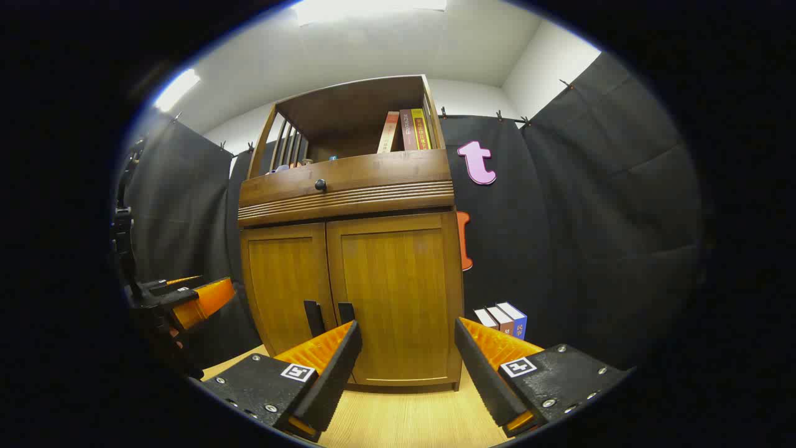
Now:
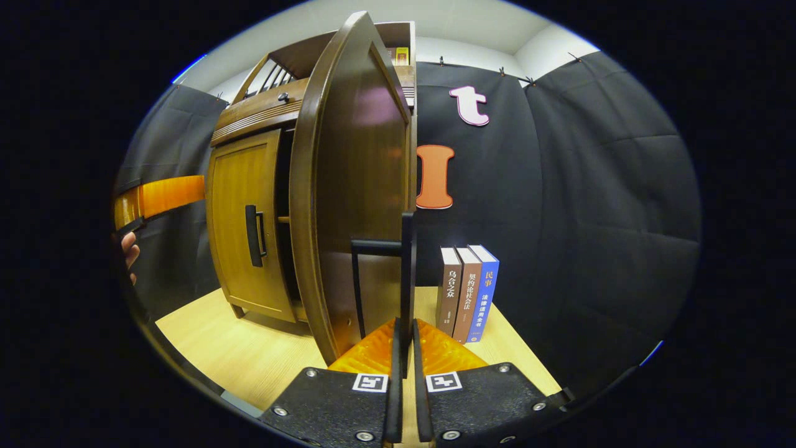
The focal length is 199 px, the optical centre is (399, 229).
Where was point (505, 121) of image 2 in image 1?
[510, 173]
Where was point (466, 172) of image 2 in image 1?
[482, 234]
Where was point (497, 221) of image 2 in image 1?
[514, 272]
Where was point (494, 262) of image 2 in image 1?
[523, 318]
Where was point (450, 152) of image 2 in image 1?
[466, 216]
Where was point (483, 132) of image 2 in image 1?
[492, 189]
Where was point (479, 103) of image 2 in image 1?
[485, 159]
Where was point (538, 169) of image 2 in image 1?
[544, 217]
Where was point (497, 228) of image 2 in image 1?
[514, 278]
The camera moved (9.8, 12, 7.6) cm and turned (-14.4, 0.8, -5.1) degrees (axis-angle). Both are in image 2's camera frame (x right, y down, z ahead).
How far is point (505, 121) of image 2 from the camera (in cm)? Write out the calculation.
Same point in image 1: (510, 173)
Lens distortion: too large to triangulate
Depth by eye ≈ 76.4 cm
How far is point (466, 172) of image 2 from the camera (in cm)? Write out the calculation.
Same point in image 1: (482, 234)
Lens distortion: too large to triangulate
Depth by eye ≈ 82.5 cm
